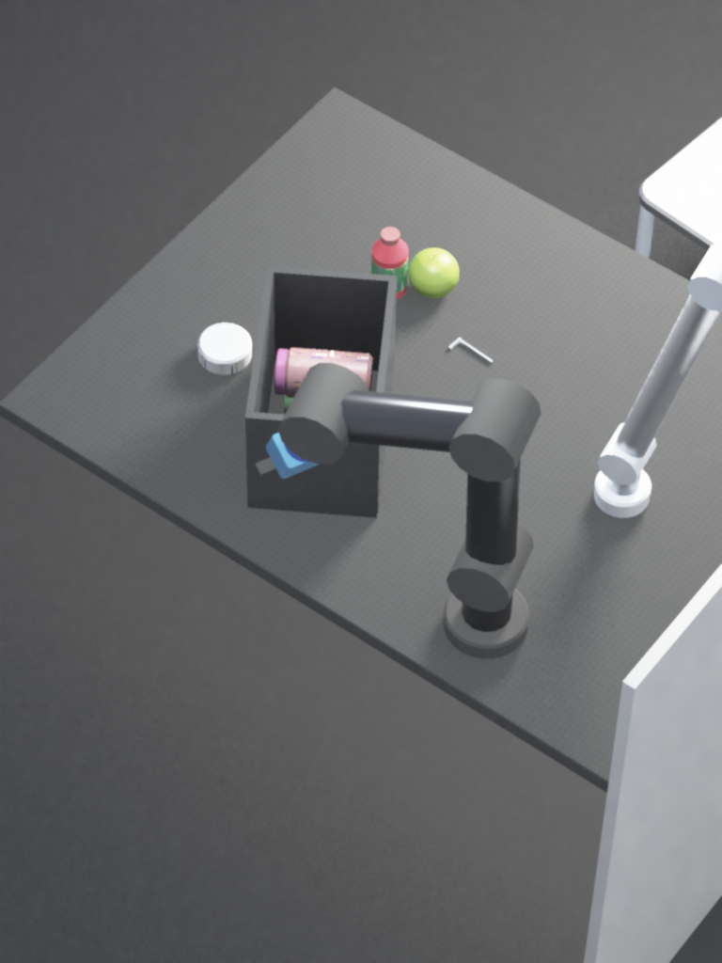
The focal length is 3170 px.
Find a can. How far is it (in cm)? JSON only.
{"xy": [224, 349], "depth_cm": 500.6}
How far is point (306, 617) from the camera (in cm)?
580.2
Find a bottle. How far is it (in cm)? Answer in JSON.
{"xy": [391, 258], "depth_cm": 504.5}
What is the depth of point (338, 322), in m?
4.939
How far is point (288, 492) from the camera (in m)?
4.819
